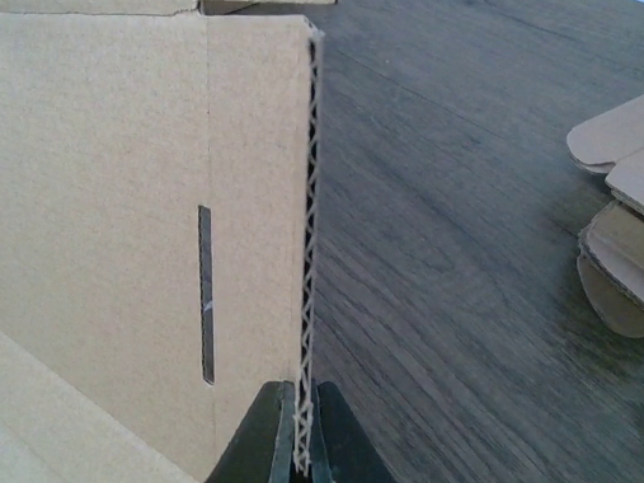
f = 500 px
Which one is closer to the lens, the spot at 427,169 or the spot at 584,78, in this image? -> The spot at 427,169
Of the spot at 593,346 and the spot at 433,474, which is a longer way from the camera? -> The spot at 593,346
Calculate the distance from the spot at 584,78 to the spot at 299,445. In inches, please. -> 15.2 inches
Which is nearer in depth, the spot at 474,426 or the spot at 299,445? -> The spot at 299,445
